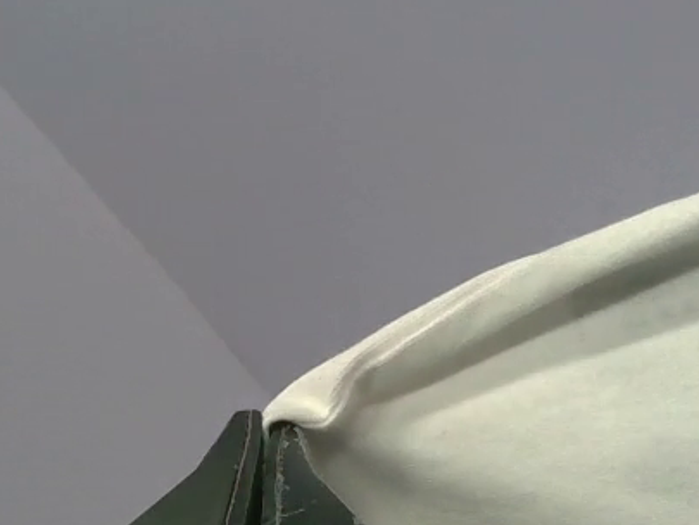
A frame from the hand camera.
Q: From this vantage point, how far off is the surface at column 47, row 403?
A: The camera is 40.5 cm from the surface at column 47, row 403.
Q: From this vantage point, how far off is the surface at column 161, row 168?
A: The camera is 54.5 cm from the surface at column 161, row 168.
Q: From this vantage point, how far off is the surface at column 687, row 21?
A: The camera is 48.4 cm from the surface at column 687, row 21.
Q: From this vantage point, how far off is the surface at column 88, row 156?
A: The camera is 53.6 cm from the surface at column 88, row 156.
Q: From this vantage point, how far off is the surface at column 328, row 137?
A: The camera is 53.5 cm from the surface at column 328, row 137.
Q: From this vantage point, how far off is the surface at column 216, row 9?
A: The camera is 47.7 cm from the surface at column 216, row 9.
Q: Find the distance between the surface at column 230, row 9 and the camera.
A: The depth is 47.7 cm.
